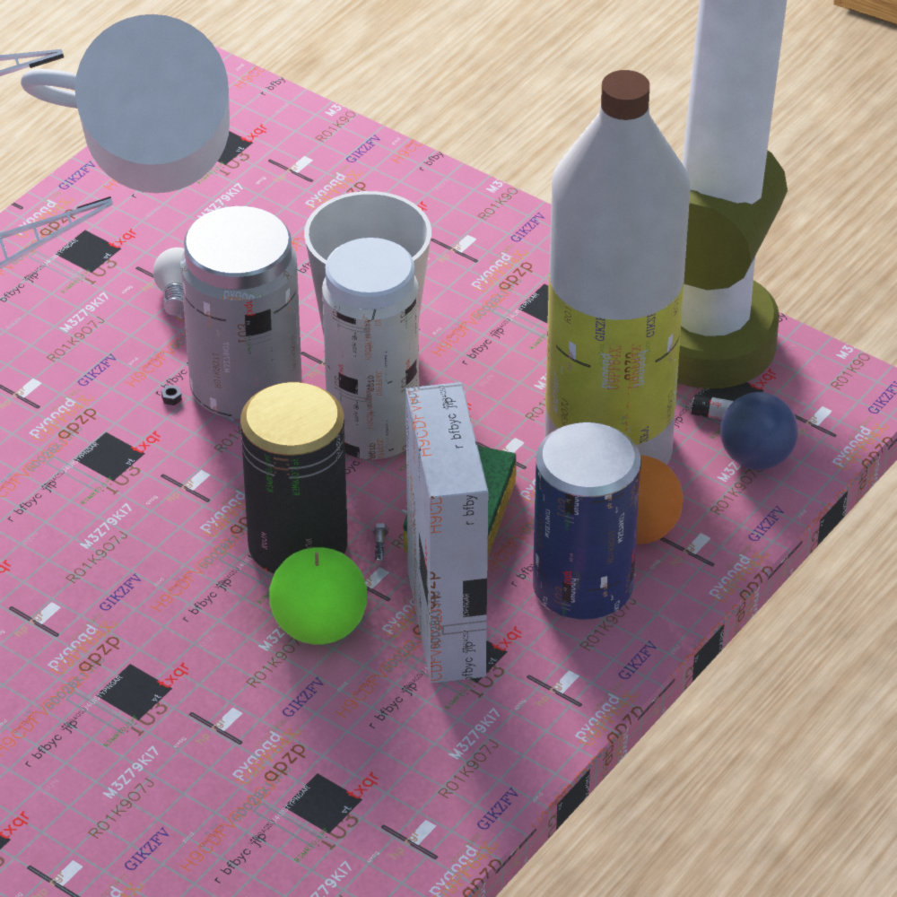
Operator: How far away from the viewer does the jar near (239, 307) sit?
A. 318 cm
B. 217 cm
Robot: B.
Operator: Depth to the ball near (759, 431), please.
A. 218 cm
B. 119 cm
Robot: A.
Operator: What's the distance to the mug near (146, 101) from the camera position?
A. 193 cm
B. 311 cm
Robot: A.
